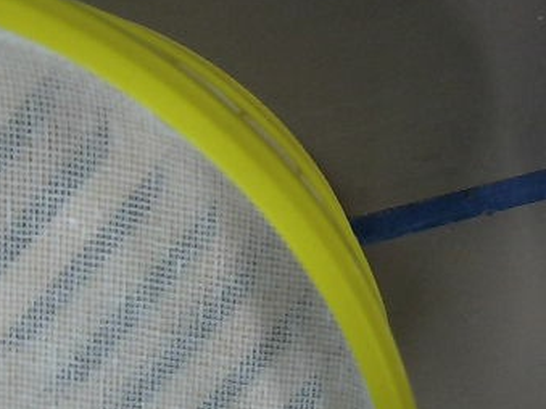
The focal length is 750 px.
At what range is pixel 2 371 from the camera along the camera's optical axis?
0.542 feet

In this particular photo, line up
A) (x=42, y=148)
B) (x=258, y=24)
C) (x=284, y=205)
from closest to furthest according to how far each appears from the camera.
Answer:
(x=284, y=205)
(x=42, y=148)
(x=258, y=24)

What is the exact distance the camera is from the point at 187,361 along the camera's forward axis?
0.538 ft

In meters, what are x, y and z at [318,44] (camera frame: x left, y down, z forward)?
(-0.014, -0.050, 0.236)

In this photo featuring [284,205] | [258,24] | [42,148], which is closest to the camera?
[284,205]

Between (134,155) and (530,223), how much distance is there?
0.147 metres

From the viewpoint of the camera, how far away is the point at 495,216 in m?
0.244

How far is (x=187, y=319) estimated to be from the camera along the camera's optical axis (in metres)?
0.162

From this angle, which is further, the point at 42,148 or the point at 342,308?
the point at 42,148

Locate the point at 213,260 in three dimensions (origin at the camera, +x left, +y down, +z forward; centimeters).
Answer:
(1.2, 1.2, 15.9)

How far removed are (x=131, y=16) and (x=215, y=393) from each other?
0.411 ft

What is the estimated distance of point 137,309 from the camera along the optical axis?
16.3 cm

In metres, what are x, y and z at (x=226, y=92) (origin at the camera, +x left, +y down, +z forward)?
(0.013, -0.031, 0.211)

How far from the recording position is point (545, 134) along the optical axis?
23.9 centimetres

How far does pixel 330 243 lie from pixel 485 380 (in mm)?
155

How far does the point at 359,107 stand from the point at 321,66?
1.8cm

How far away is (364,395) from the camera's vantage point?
0.159 meters

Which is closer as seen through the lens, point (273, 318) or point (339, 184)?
point (273, 318)

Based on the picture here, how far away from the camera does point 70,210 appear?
15.7cm

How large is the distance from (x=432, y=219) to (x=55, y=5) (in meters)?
0.154

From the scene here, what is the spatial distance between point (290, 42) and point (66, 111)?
0.102 meters

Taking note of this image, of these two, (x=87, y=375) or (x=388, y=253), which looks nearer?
(x=87, y=375)

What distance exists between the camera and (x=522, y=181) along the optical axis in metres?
0.242
